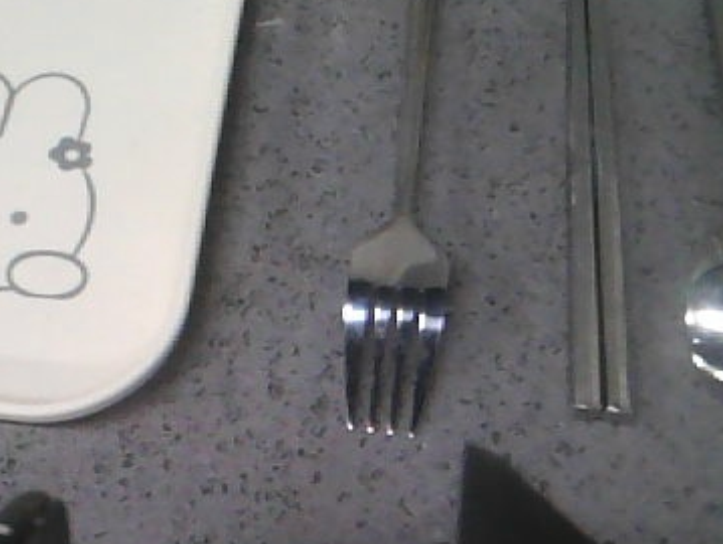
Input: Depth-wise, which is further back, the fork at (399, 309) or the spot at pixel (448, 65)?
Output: the spot at pixel (448, 65)
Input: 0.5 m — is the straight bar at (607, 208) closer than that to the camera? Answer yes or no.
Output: yes
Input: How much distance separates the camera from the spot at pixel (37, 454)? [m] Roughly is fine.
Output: ~0.23 m
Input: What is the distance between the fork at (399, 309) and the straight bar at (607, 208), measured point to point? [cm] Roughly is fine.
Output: ~6 cm
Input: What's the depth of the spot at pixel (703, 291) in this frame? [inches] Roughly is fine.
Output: ~10 in
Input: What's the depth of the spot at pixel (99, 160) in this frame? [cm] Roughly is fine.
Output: ~26 cm
